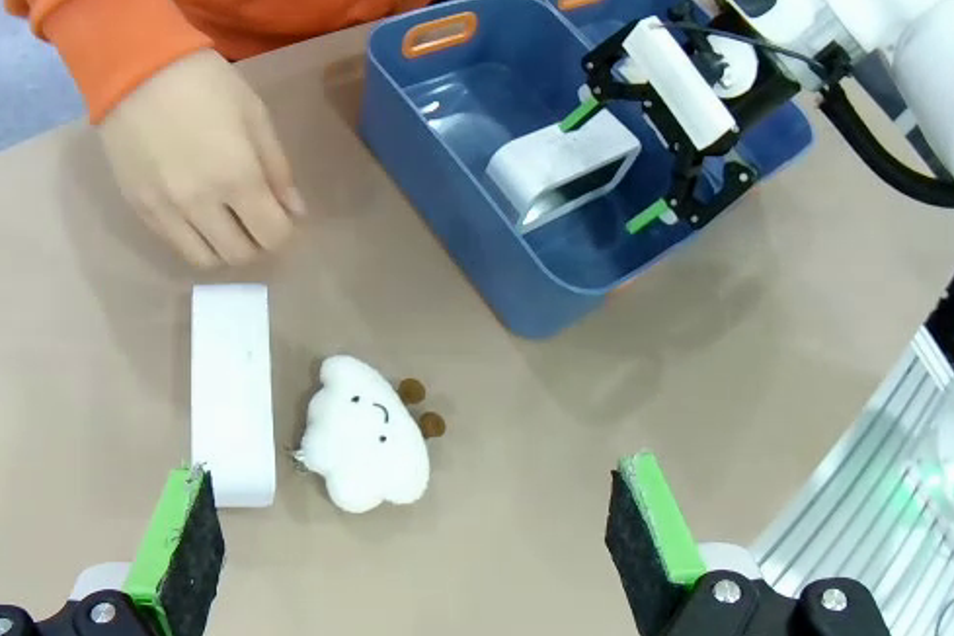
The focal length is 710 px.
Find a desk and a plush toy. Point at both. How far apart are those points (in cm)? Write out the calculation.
Desk: pixel (30, 318), depth: about 46.0 cm
Plush toy: pixel (365, 439), depth: about 43.6 cm
Offset across the image: about 25.8 cm
Depth offset = 46.0 - 43.6 = 2.4 cm
Distance = sqrt(offset across the image^2 + depth offset^2) = sqrt(25.8^2 + 2.4^2) = 25.9 cm
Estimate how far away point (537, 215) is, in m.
0.562
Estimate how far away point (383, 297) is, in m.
0.534
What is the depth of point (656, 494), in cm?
12.1
